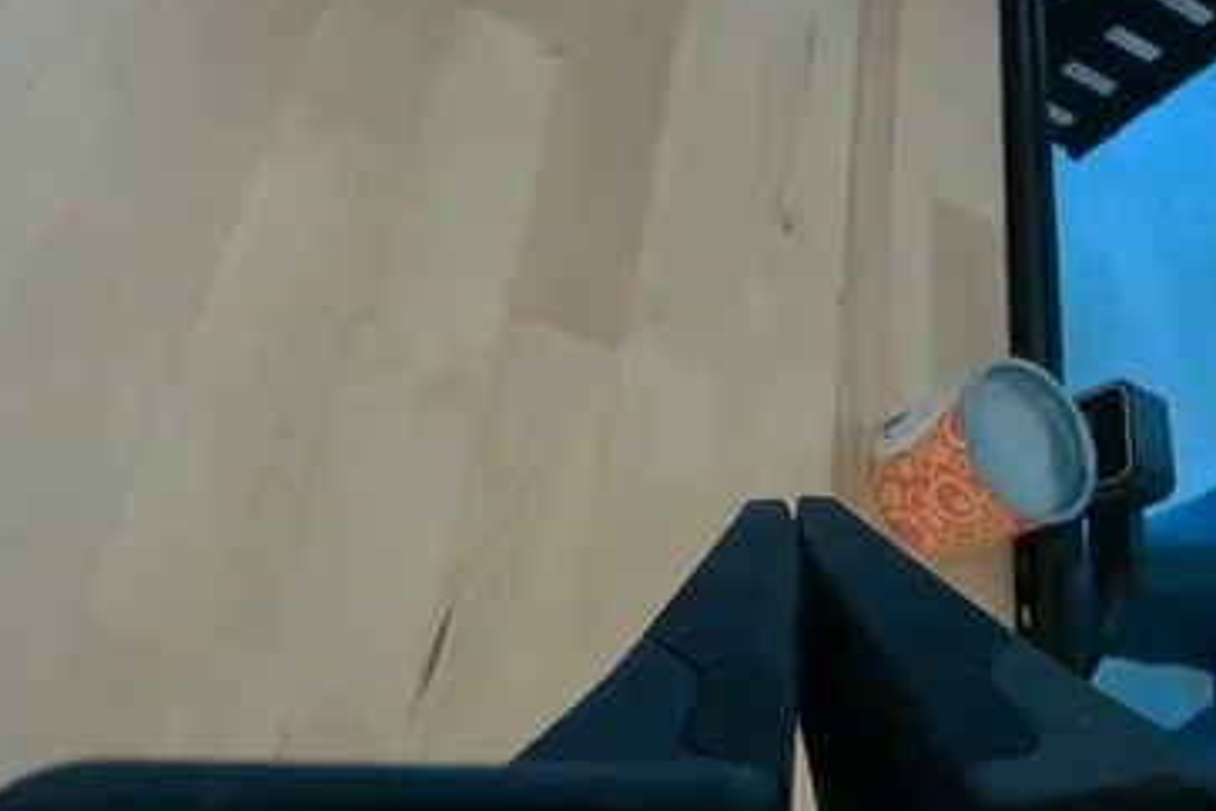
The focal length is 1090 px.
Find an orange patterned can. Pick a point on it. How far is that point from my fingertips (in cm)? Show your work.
Where the fingertips would meet: pixel (779, 546), depth ≈ 11.0 cm
Orange patterned can: pixel (986, 450), depth ≈ 39.8 cm
Forward = object depth - fingertip depth = 39.8 - 11.0 = 28.8 cm
Right of the fingertips ≈ 10.3 cm
Down from the fingertips ≈ 1.5 cm
Total distance = √(forward² + right² + down²) = √(28.8² + 10.3² + 1.5²) = 30.6 cm
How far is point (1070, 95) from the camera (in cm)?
84.3
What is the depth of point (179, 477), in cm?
32.1
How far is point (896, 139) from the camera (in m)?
0.53
